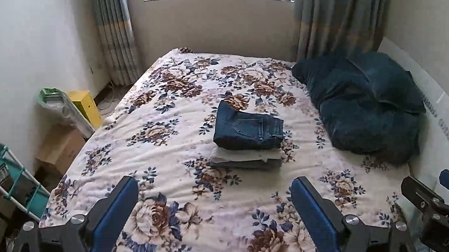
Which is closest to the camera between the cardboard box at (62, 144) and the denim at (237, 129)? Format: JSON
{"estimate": "denim"}
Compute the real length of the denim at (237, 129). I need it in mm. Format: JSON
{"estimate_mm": 264}
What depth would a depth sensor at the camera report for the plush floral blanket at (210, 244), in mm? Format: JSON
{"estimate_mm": 556}
